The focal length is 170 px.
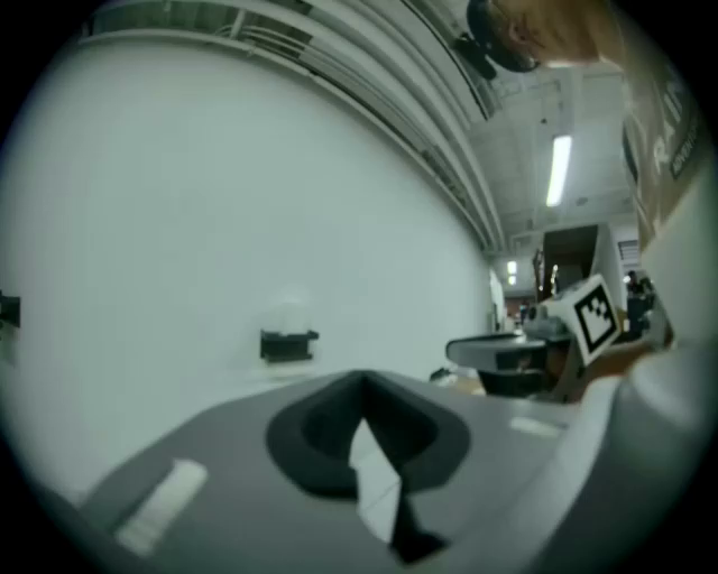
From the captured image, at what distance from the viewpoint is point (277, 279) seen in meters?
0.54

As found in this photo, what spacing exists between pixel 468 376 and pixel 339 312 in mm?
1385

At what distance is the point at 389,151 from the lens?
3.705ft

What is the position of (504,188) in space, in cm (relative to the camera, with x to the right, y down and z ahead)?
(204.1, -139.5, 177.4)

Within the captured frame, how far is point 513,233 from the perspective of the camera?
2.88m

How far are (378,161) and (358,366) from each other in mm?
1258

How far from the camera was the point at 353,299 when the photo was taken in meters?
0.75

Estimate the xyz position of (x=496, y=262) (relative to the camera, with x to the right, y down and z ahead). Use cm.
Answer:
(402.2, -70.8, 421.0)

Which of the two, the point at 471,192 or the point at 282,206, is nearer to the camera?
the point at 282,206

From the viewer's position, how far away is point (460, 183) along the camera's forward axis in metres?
1.58

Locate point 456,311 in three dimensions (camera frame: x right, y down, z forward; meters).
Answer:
(1.027, 0.263, 1.674)

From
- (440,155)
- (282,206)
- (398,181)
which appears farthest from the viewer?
(440,155)

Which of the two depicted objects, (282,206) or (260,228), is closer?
(260,228)

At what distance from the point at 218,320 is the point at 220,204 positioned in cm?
36.6

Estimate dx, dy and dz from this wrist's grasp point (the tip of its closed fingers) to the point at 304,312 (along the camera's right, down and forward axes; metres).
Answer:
(-0.183, 0.027, 0.403)

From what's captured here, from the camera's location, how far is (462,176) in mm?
1368

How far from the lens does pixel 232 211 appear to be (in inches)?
17.69

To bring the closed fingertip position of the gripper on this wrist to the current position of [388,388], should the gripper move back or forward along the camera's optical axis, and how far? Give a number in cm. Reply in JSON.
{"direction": "back", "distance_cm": 2.9}

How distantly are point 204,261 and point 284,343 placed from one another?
1.177ft

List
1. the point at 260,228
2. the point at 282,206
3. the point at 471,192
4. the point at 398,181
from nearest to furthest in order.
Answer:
the point at 260,228, the point at 282,206, the point at 398,181, the point at 471,192

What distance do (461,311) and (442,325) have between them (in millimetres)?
630

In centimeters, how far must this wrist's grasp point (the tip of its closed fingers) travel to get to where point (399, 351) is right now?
93.0

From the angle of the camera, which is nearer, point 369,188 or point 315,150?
point 315,150

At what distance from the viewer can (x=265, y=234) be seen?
1.710 feet

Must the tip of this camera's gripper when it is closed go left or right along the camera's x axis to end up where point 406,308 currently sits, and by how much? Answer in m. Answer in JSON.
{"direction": "right", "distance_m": 0.279}

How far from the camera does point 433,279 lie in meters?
1.33

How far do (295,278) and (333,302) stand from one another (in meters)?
0.18
